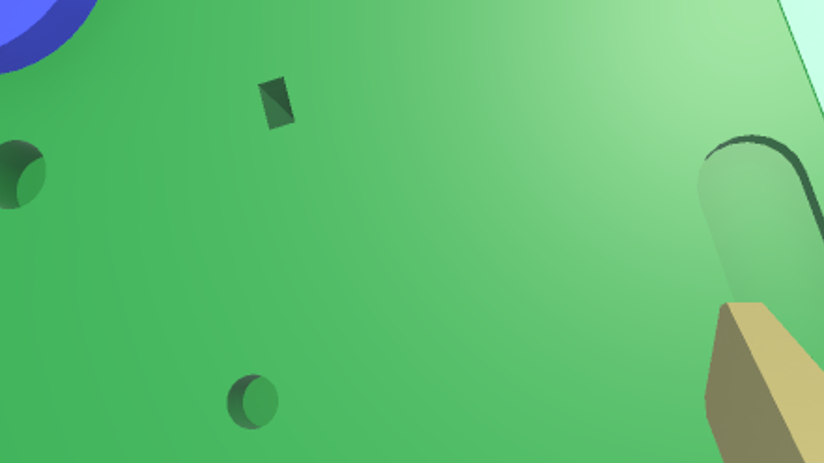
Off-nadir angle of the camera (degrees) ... 13 degrees
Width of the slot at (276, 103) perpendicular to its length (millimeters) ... 4 millimeters
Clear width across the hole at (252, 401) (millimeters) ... 8 millimeters
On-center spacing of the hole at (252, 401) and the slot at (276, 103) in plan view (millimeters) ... 47 millimeters
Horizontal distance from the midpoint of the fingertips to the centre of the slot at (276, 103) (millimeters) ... 45 millimeters
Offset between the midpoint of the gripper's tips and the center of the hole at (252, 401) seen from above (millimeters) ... 22 millimeters
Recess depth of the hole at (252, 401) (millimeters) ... 8 millimeters
